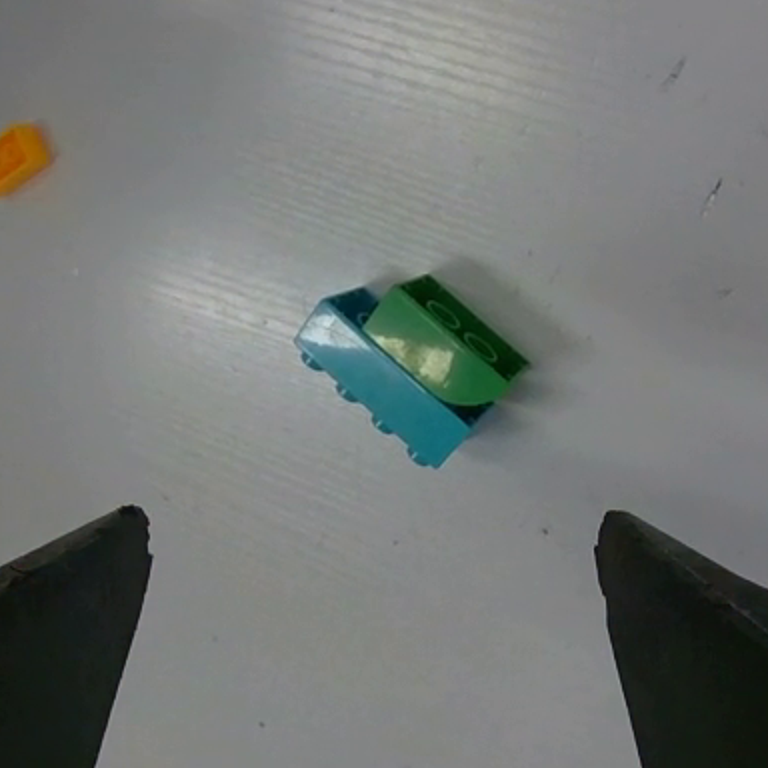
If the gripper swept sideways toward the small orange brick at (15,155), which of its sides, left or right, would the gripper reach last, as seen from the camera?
Left.
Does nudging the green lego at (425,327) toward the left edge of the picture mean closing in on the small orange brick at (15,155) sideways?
Yes.
